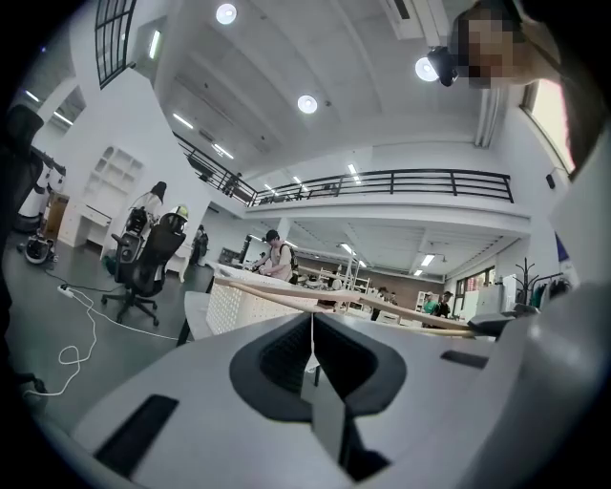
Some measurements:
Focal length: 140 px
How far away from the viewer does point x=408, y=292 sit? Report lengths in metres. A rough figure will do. It's about 5.77 metres away.
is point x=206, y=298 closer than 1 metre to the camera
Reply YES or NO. YES
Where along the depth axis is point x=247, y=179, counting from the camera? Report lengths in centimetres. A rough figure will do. 688 centimetres or so.
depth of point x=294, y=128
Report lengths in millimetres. Somewhere near 4474 millimetres.
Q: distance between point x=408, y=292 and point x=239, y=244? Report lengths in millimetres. Approximately 7961 millimetres.
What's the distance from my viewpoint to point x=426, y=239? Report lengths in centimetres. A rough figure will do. It's roughly 281 centimetres from the lens.
